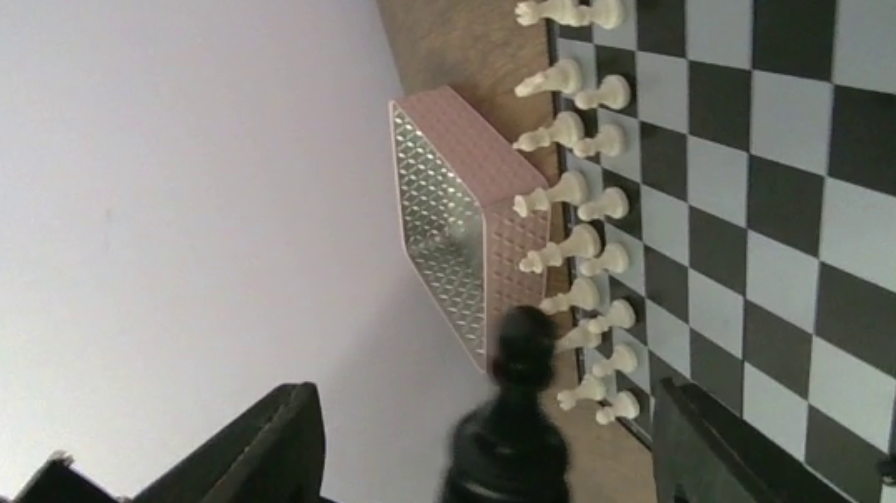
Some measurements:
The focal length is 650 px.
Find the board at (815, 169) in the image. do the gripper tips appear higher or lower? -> lower
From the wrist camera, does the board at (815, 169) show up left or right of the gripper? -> right
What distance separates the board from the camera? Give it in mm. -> about 218 millimeters
